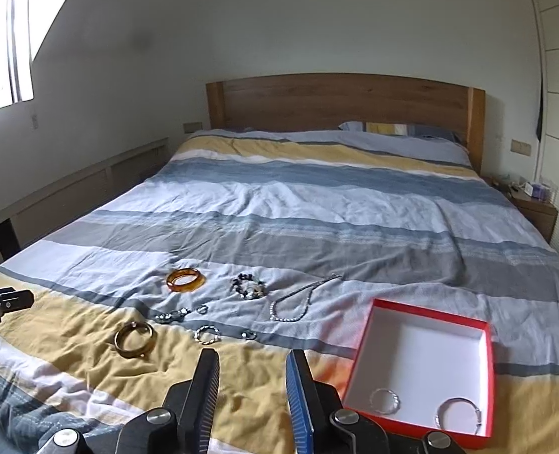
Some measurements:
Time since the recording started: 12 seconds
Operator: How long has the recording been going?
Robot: The recording has been going for 12 seconds.
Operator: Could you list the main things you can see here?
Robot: I can see a bed with striped bedding, a wooden headboard, several bracelets and other pieces of jewelry, a red-rimmed box with a white inside, a nightstand and black gripper fingers.
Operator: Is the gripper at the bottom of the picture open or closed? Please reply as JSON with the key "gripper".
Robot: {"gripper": "open"}
Operator: How far is the bed near <346, 218> from me, looking through this camera?
Robot: Roughly 85.7 centimeters.
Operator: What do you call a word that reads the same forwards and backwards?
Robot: A word that reads the same in both directions is called a palindrome.
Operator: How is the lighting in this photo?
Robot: The room is softly lit and a little dim, with bright daylight coming in at the upper left.
